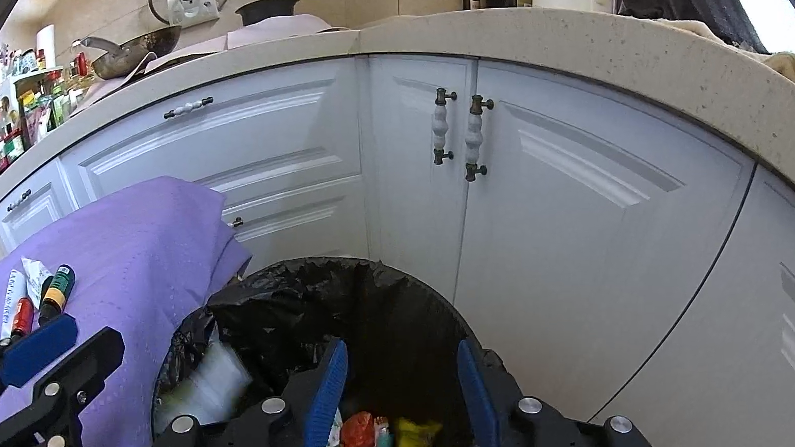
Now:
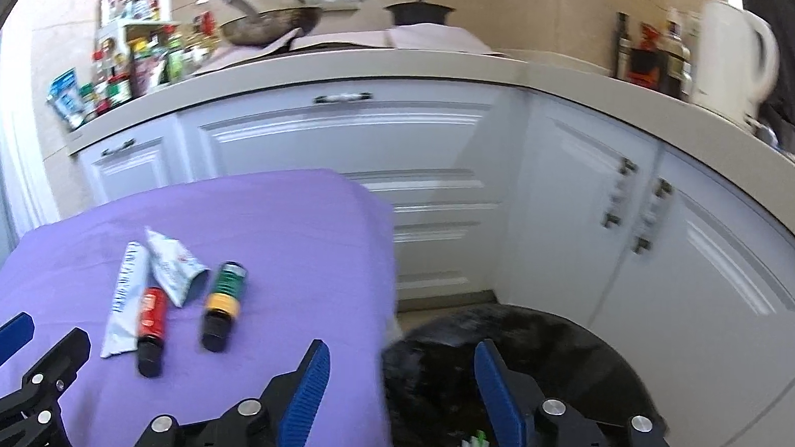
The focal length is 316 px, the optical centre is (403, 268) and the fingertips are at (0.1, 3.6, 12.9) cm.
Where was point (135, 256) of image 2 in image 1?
[14, 280]
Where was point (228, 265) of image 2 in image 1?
[60, 267]
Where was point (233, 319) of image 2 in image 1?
[58, 306]
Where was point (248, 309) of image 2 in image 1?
[71, 298]
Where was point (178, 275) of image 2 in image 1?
[38, 286]
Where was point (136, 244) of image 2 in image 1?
[15, 270]
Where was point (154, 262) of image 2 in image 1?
[27, 282]
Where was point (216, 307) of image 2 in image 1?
[48, 297]
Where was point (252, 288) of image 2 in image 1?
[76, 283]
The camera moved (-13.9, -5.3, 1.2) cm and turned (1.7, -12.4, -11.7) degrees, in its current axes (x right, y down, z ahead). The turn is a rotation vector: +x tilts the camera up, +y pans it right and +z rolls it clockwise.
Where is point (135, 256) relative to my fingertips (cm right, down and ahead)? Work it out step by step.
Match in image 1: (14, 280)
Lens distortion: too large to triangulate
Depth ≈ 19.8 cm
Right of the camera ≈ -23.2 cm
Down from the camera ≈ -1.0 cm
From the fingertips = (right, down, depth) - fingertips = (-23.2, -1.0, 19.8) - (0.1, 3.6, 12.9) = (-23.3, -4.6, 6.9) cm
Between the fingers? no
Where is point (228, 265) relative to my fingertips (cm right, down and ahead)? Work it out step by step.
Match in image 1: (60, 267)
Lens distortion: too large to triangulate
Depth ≈ 20.7 cm
Right of the camera ≈ -13.0 cm
Down from the camera ≈ -0.2 cm
From the fingertips = (right, down, depth) - fingertips = (-13.0, -0.2, 20.7) - (0.1, 3.6, 12.9) = (-13.1, -3.8, 7.8) cm
Between the fingers? no
